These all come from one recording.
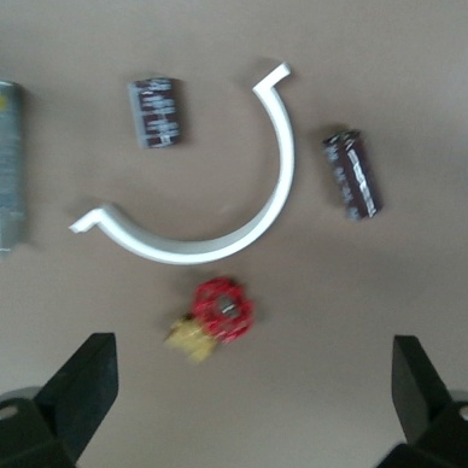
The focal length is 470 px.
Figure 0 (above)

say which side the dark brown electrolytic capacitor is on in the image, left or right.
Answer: Right
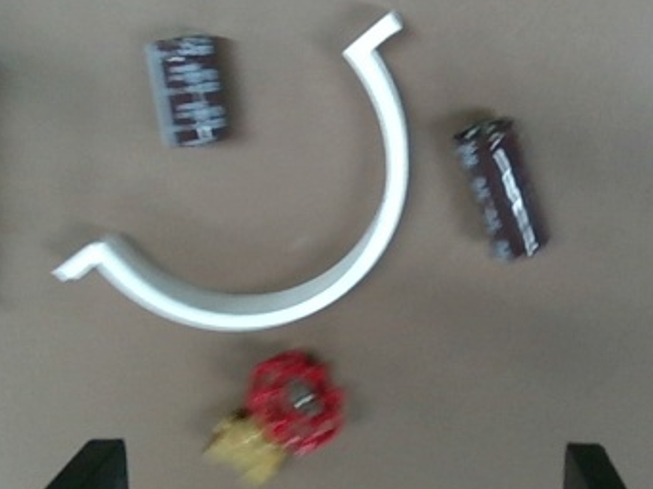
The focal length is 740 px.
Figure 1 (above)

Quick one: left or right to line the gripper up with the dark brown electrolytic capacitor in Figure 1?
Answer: Right
